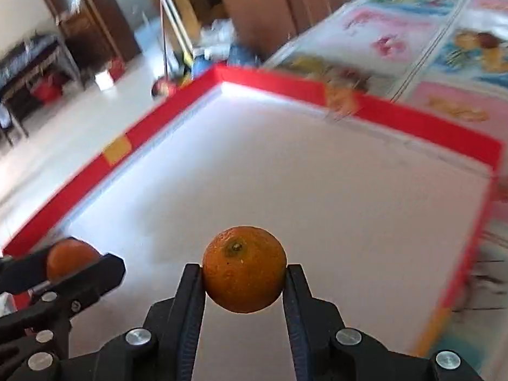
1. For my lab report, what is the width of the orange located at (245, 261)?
Roughly 2.8 centimetres
